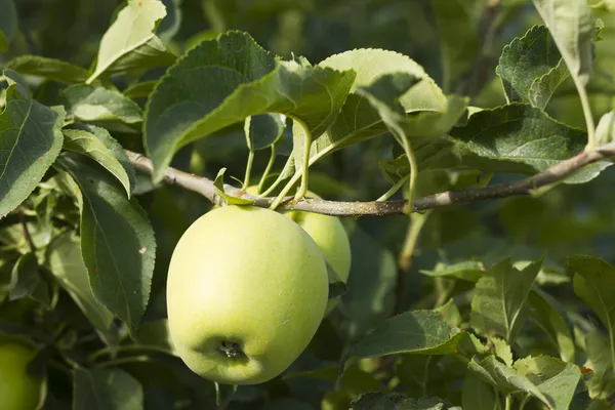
**Question:** How far off is the green leaf at pixel column 236, row 93 from whoever took this picture? (in cm) Tell me briefly.
**Answer:** Roughly 42.7 cm from the viewpoint.

**Question:** Grasp planning: width of the green apple at pixel column 245, row 294? (in cm) Tell me briefly.
**Answer:** Around 6.6 cm, I'd say.

**Question:** So how far away from us is the leaf stem at pixel column 305, row 159 in this picture? (in cm) Tell me briefly.
**Answer:** I'd say 48.6 cm.

